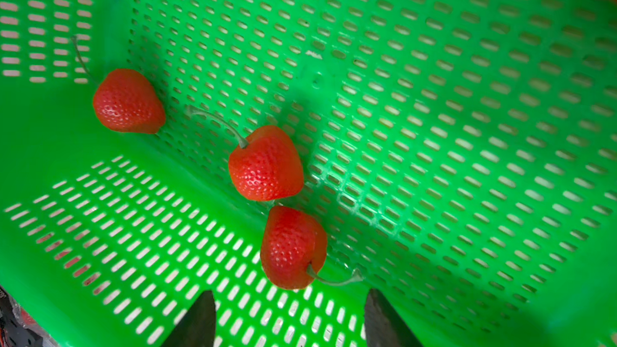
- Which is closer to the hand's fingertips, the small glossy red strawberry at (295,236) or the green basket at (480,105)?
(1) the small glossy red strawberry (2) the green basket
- (1) the small glossy red strawberry
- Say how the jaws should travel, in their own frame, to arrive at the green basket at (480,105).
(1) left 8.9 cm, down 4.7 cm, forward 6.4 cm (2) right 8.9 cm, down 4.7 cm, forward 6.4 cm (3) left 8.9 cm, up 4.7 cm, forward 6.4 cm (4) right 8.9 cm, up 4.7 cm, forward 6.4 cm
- (4) right 8.9 cm, up 4.7 cm, forward 6.4 cm
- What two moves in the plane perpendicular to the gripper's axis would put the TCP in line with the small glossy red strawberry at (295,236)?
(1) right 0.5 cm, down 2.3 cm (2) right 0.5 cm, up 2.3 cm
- (1) right 0.5 cm, down 2.3 cm
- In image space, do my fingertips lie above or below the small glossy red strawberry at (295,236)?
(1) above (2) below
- (2) below
